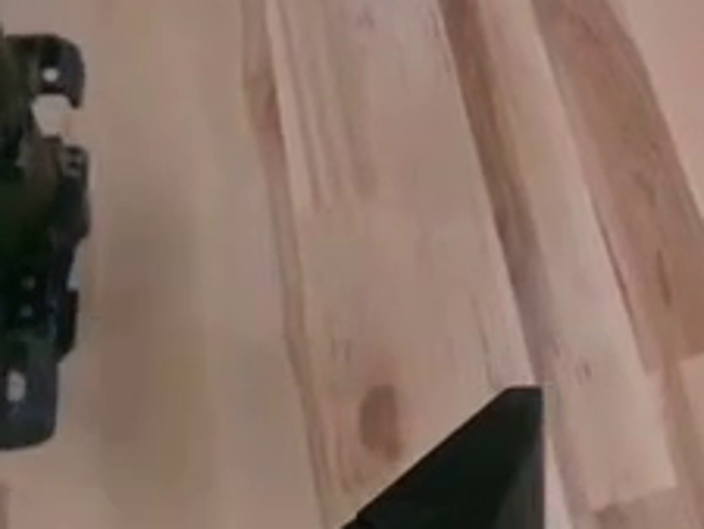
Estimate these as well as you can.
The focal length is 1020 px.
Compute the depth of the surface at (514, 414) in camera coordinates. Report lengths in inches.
~3.8 in

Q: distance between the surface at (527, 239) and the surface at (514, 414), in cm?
~35.0 cm

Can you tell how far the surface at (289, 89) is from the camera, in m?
~0.514 m

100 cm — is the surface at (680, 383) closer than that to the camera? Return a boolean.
true

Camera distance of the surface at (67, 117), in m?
~0.542 m

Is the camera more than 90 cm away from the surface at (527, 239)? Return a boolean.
false

